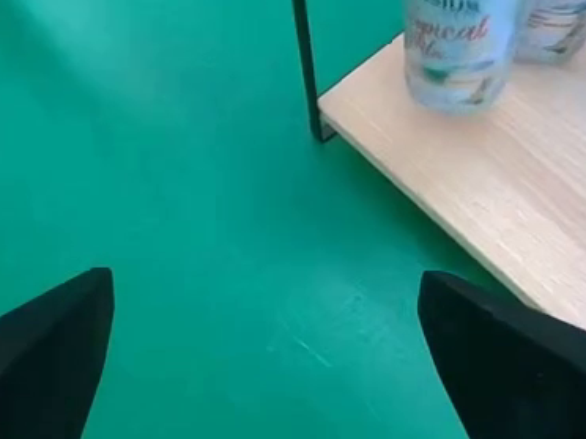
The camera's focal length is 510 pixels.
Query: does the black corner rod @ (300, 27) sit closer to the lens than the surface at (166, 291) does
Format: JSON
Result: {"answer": true}
